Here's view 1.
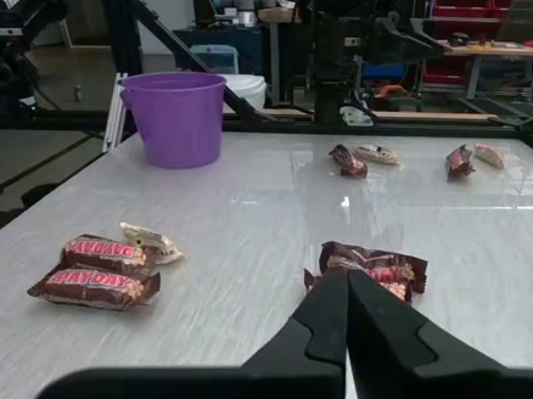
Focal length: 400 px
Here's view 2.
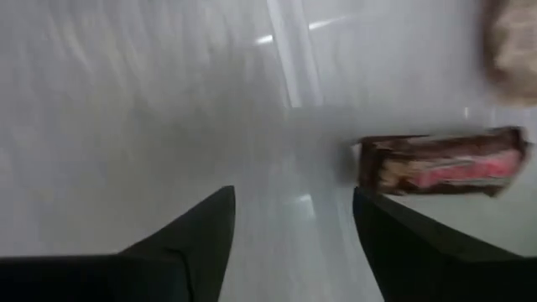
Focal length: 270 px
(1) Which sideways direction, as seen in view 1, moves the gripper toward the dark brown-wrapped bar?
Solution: left
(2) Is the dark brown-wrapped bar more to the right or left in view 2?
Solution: right
